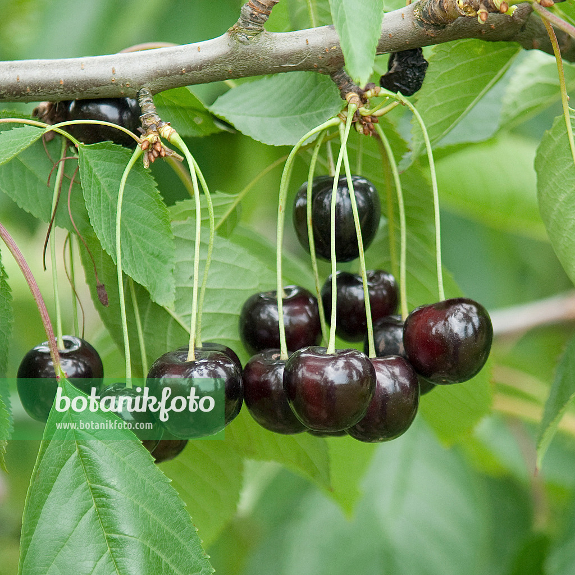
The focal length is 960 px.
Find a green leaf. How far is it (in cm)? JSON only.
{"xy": [135, 217], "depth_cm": 28.5}
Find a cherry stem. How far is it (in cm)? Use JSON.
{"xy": [333, 228], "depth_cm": 27.1}
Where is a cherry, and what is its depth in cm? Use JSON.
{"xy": [205, 386], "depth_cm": 25.9}
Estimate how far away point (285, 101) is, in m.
0.309
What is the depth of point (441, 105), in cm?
31.7
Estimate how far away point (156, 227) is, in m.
0.285
